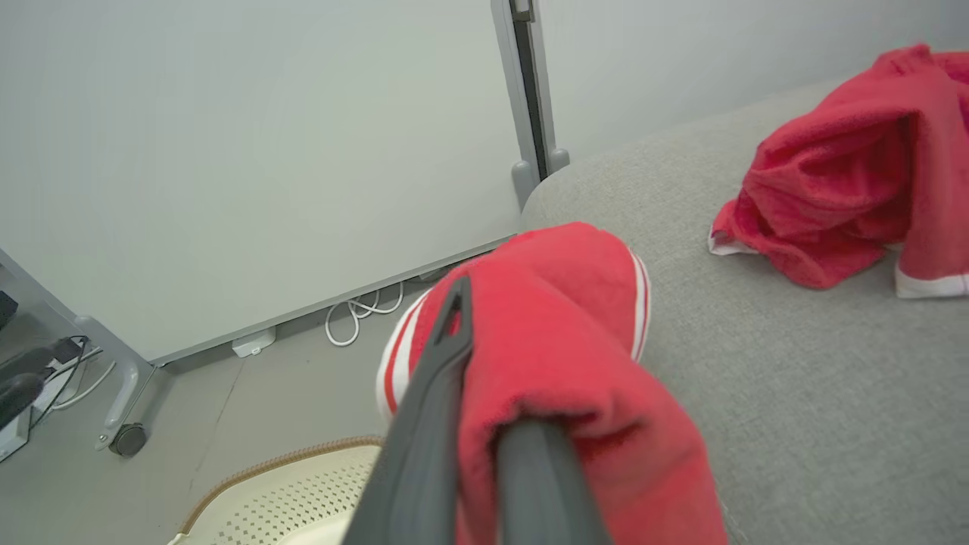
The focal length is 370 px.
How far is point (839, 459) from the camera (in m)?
0.154
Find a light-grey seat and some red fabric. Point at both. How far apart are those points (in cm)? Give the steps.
Light-grey seat: at (812, 375), depth ~ 18.0 cm
Red fabric: at (856, 182), depth ~ 17.5 cm
Difference in the image plane ~ 9.9 cm
Depth difference = 18.0 - 17.5 = 0.5 cm
Straight-line distance = sqrt(difference in the image plane**2 + depth difference**2) = sqrt(9.9**2 + 0.5**2) = 9.9 cm
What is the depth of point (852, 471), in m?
0.149
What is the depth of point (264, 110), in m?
0.586
